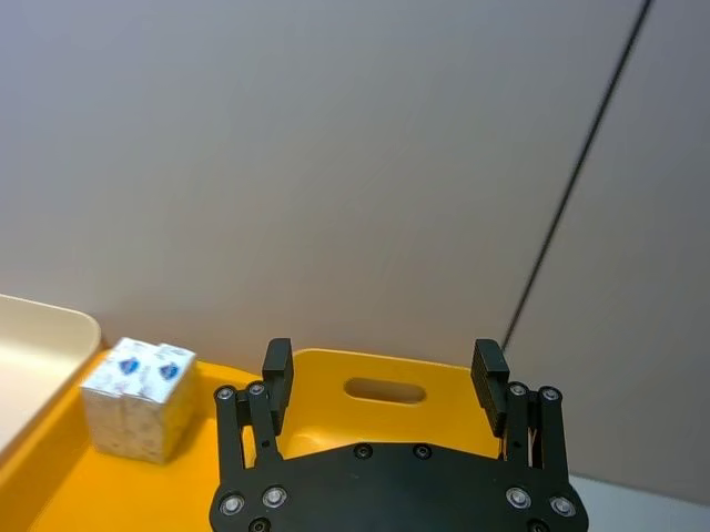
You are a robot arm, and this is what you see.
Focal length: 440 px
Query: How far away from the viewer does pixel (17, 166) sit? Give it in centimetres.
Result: About 36.9 cm
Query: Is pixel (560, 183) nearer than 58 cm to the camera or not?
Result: Yes
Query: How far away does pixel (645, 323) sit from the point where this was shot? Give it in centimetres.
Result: About 34.3 cm
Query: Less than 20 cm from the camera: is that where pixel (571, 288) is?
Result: No
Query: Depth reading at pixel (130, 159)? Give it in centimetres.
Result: About 34.4 cm
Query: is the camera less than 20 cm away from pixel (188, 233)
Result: No
